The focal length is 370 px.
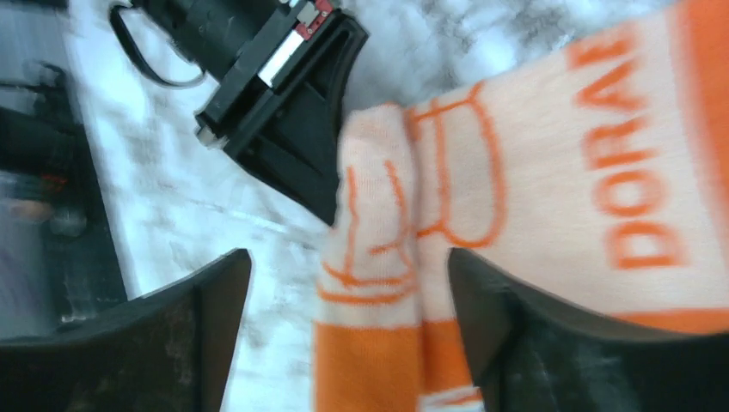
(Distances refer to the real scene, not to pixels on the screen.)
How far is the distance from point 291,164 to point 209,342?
0.137 m

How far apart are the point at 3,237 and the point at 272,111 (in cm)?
45.2

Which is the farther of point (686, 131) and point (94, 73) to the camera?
point (94, 73)

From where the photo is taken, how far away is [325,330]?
0.687 ft

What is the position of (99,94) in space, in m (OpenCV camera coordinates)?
(-0.295, -0.125, 0.405)

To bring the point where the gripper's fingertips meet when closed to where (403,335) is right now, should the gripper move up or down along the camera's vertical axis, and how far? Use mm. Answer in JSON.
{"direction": "down", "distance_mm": 52}

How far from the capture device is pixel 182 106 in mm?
351

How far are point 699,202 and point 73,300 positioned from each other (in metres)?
0.504

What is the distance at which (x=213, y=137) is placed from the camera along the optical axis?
198 millimetres

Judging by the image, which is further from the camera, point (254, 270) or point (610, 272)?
point (254, 270)

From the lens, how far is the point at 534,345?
0.252ft

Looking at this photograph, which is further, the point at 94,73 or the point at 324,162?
the point at 94,73

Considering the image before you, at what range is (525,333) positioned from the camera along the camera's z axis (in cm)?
8.1

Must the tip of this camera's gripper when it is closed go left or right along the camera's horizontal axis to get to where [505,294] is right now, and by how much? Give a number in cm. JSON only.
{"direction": "right", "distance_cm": 4.1}

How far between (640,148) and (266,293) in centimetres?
25.5

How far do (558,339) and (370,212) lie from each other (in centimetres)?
15.5

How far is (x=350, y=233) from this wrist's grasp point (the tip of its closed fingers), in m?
0.069

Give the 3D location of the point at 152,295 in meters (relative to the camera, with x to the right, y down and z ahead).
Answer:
(-0.055, 0.022, 0.094)

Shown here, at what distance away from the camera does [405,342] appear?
207 millimetres

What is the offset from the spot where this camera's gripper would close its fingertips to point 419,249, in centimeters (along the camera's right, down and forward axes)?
(3.8, 0.6, 7.4)

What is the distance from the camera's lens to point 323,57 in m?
0.195

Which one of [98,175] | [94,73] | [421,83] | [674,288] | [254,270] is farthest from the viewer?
[94,73]

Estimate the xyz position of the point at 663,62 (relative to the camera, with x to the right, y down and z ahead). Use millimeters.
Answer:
(147, -73, 183)

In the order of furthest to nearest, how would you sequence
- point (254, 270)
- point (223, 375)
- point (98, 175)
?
point (98, 175) → point (254, 270) → point (223, 375)

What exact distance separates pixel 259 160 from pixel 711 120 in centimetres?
23.5

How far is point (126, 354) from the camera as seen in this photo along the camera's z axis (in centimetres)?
7.1

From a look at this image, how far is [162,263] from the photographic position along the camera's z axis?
33.4cm
